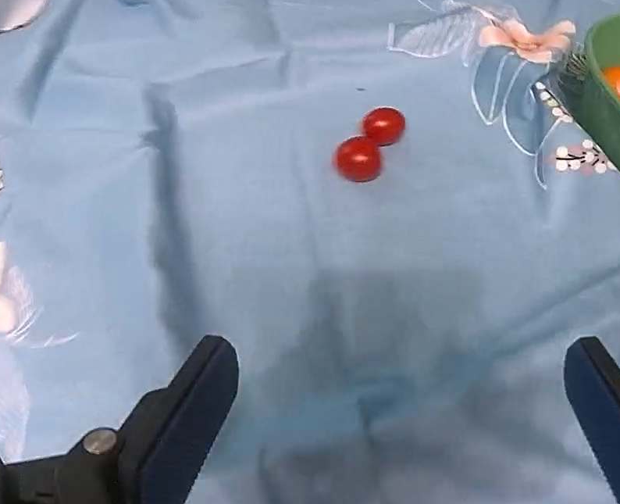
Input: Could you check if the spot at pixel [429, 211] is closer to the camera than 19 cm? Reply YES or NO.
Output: NO.
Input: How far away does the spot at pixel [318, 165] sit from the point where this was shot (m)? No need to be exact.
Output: 0.32 m.
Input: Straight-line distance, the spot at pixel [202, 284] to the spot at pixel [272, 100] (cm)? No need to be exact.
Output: 16 cm.
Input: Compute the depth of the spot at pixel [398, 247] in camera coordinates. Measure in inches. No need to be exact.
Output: 11 in.
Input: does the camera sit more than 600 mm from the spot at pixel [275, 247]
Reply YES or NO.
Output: NO.
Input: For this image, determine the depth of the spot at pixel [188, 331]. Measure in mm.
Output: 237 mm.
